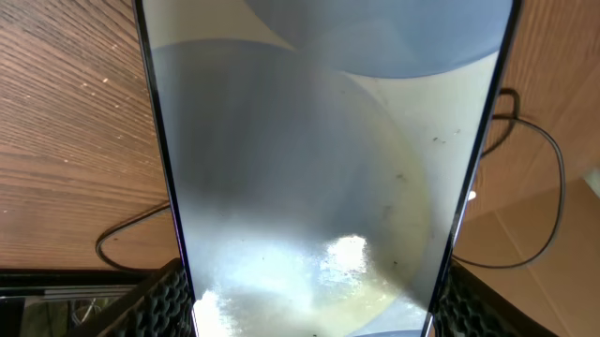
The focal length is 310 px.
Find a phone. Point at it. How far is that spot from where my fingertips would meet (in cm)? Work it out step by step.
Where the fingertips would meet: at (297, 276), depth: about 9.5 cm
Phone: at (323, 96), depth: about 6.4 cm
Ahead = object depth - fingertip depth = 6.4 - 9.5 = -3.1 cm
Right of the fingertips: about 0.6 cm
Down from the fingertips: about -4.9 cm
Straight-line distance = sqrt(ahead^2 + right^2 + down^2) = sqrt((-3.1)^2 + 0.6^2 + (-4.9)^2) = 5.8 cm
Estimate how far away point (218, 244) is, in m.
0.081
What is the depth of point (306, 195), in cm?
7.4
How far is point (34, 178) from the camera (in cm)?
20.5
